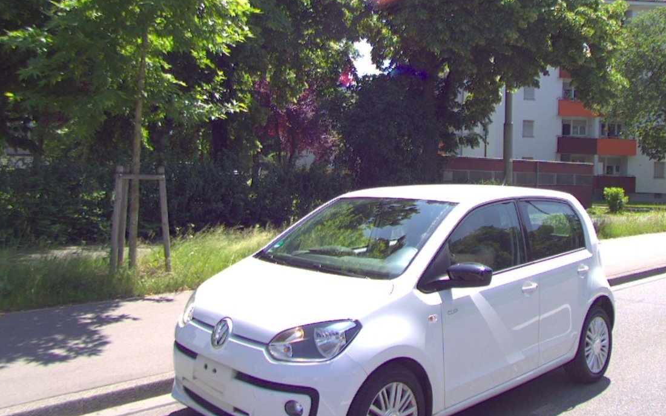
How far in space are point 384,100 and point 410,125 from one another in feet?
3.66

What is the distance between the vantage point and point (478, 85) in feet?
65.1

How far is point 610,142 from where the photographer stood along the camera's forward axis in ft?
146

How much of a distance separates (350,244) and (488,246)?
0.98 meters

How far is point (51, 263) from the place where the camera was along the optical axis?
6.50 meters

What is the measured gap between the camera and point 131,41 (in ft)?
24.8

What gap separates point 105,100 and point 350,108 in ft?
30.0

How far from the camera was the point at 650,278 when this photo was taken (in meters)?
10.1

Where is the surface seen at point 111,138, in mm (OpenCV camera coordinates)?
(-7141, -2151, 19040)

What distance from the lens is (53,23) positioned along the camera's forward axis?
20.9ft

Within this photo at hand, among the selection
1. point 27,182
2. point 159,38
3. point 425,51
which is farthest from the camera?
point 425,51

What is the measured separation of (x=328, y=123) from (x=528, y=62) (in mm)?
6115

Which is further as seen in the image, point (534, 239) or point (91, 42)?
point (91, 42)

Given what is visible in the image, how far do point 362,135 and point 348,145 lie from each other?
1.74 m

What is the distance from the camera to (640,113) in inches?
1419

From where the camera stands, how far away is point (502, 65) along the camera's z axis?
18.7 meters

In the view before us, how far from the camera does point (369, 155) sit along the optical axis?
54.2 ft

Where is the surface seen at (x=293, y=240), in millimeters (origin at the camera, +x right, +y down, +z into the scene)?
(-295, 226, 4482)

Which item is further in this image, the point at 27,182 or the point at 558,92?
the point at 558,92

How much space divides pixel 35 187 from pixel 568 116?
42405 millimetres

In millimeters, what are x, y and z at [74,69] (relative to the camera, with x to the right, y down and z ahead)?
(-3278, -1685, 7418)

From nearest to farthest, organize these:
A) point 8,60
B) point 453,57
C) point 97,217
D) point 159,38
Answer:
point 159,38
point 97,217
point 8,60
point 453,57

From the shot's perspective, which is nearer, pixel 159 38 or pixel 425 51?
pixel 159 38
